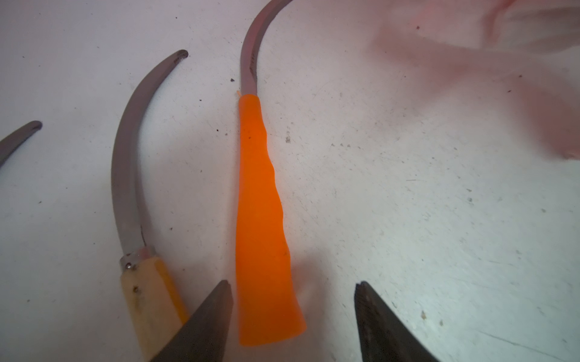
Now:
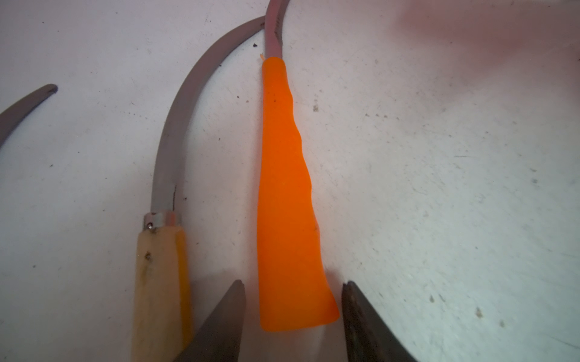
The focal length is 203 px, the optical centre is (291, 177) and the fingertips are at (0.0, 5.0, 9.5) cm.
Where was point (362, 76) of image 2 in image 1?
[329, 108]
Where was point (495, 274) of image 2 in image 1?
[436, 282]
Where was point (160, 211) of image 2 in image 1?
[133, 251]
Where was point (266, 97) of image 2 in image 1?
[242, 133]
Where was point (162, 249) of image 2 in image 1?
[147, 279]
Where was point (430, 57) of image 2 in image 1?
[387, 90]
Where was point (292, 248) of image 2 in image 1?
[265, 273]
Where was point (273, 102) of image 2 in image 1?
[248, 138]
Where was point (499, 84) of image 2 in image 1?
[444, 114]
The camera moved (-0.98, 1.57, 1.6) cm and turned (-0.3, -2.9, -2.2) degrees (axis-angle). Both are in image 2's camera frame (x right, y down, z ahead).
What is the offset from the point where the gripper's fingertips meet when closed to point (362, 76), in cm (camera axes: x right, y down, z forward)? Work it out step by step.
Same point in image 1: (329, 108)
Lens distortion: small
Without the rotation = (329, 108) rotated by (0.3, 2.9, 2.2) degrees = (343, 108)
Parallax in y = 108 - 76 = 32 px
Pixels from centre = 108 - 177 = -69 px
Depth = (focal length * move down - pixels from centre * move ahead) / parallax = (203 * 1.57 - (-69) * 1.6) / 32 = (318.71 - (-110.4)) / 32 = 429.11 / 32 = 13.4 cm
Right of the camera ~ 4.7 cm
Down from the camera ~ -6.3 cm
From the fingertips = (right, down, depth) - fingertips = (4.7, -6.3, 13.4) - (0.0, 5.0, 9.5) = (4.7, -11.3, 3.9) cm
Between the fingers? no
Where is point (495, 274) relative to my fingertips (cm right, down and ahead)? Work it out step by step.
Same point in image 1: (436, 282)
Lens distortion: small
Without the rotation = (436, 282) rotated by (0.3, 2.9, 2.2) degrees = (447, 291)
Parallax in x = 447 - 495 = -48 px
Pixels from centre = 447 - 291 = 156 px
Depth = (focal length * move right - pixels from centre * move ahead) / parallax = (203 * (-0.98) - 156 * 1.6) / (-48) = (-198.94 - 249.6) / (-48) = -448.54 / (-48) = 9.3 cm
Right of the camera ~ 9.3 cm
Down from the camera ~ 4.2 cm
From the fingertips = (right, down, depth) - fingertips = (9.3, 4.2, 9.3) - (0.0, 5.0, 9.5) = (9.3, -0.8, -0.2) cm
Between the fingers? no
